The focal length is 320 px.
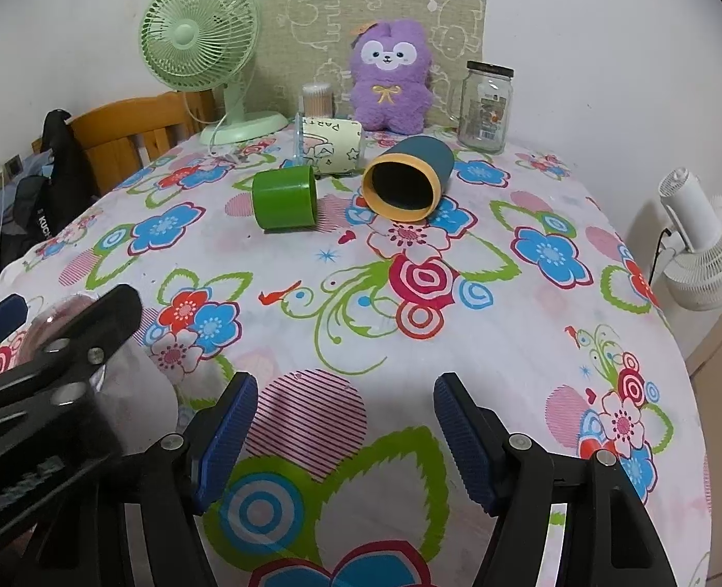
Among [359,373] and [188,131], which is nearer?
[359,373]

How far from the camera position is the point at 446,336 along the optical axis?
0.18 meters

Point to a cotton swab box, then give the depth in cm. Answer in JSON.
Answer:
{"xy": [318, 97], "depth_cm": 50.6}

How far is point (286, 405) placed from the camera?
0.15 m

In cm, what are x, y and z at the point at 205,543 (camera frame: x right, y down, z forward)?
(-6.5, 10.8, 9.3)

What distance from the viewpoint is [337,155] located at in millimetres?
308

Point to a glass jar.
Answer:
(486,105)

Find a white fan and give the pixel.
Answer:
(710,248)

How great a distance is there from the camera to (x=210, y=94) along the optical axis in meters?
0.55

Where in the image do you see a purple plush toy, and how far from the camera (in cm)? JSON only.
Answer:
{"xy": [389, 77], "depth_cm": 41.9}

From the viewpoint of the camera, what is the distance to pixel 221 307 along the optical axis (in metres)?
0.20

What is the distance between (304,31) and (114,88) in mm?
576

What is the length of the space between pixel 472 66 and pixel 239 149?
1.241 ft

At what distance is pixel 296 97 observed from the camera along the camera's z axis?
21.89 inches

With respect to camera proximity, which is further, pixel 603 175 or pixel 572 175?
pixel 603 175

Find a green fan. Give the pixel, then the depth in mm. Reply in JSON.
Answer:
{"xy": [203, 40], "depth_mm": 314}

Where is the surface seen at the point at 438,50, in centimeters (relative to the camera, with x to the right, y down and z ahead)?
(14.7, -43.8, 44.3)

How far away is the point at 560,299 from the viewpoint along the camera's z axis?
0.662 feet

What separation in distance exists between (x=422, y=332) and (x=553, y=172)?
39.8 centimetres

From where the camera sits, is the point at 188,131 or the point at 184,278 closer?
the point at 184,278

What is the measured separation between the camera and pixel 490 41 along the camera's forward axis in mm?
405

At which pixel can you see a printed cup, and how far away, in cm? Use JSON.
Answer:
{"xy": [329, 144], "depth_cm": 29.9}

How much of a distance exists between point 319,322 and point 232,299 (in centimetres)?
6.4
